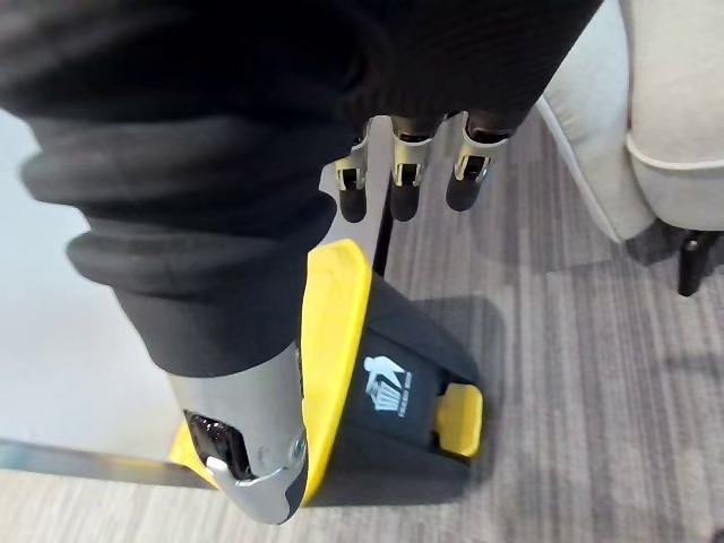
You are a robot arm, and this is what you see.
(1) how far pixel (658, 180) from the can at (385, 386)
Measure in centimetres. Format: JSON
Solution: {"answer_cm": 38.6}
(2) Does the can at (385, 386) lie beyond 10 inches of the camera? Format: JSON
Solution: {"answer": true}
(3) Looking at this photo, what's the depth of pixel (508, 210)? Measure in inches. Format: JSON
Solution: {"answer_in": 32.7}
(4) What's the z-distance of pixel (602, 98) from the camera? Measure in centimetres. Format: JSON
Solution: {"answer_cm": 32.4}
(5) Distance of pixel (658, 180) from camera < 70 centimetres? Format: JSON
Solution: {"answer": true}
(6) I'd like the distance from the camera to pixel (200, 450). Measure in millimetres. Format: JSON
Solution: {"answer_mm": 77}
